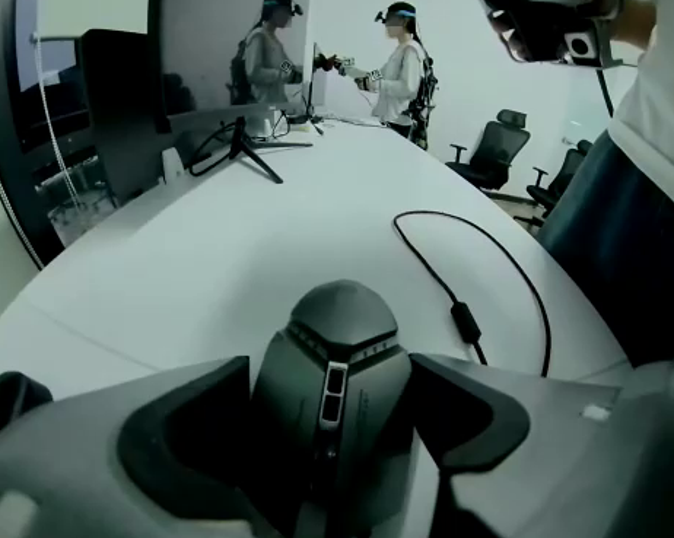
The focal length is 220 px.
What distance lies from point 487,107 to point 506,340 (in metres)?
2.949

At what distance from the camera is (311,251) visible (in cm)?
19.7

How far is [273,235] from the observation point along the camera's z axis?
21.3 cm

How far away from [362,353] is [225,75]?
335 millimetres

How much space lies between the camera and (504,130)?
155.0 centimetres

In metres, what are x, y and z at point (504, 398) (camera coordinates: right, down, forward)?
(0.056, 0.045, 0.059)

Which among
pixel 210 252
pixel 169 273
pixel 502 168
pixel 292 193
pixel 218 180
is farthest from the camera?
pixel 502 168

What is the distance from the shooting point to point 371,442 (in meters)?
0.087

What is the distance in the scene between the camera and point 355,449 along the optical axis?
8.4 cm

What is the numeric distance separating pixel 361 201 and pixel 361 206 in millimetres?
14

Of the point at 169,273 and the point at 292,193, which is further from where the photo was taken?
the point at 292,193

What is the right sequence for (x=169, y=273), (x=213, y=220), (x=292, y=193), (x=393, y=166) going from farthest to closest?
(x=393, y=166) > (x=292, y=193) > (x=213, y=220) > (x=169, y=273)

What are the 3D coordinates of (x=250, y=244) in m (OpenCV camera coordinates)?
(-0.082, -0.023, 0.199)

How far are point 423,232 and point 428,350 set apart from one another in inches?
5.71

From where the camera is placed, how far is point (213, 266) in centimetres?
17.2

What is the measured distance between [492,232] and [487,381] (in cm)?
24.4

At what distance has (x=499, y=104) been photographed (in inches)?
69.25

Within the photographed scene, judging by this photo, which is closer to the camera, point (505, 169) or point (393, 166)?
point (393, 166)

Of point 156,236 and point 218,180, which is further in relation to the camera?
point 218,180

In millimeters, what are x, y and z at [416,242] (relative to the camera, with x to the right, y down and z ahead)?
(82, -26, 218)

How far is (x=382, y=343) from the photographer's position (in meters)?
0.115

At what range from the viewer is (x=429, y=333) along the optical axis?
0.139 metres

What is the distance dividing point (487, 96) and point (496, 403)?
3.029 metres
